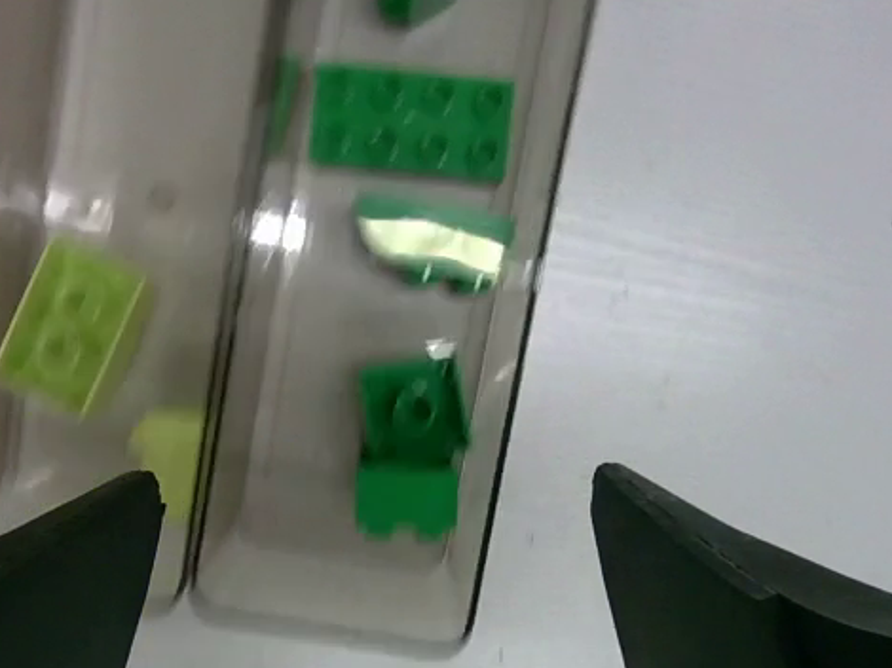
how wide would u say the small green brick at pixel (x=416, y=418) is Roughly 3.2 centimeters.
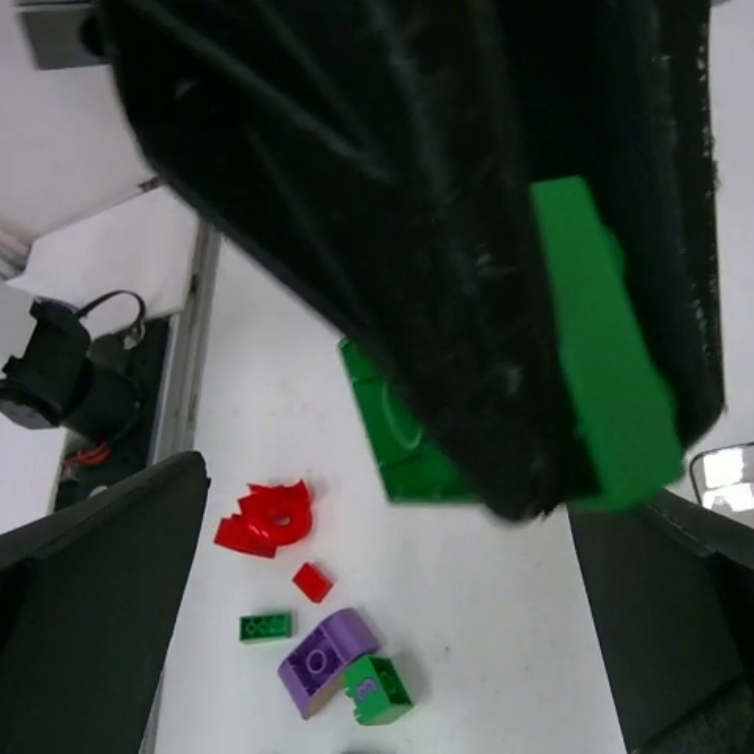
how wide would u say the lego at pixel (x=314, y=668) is Roughly 3.4 centimeters.
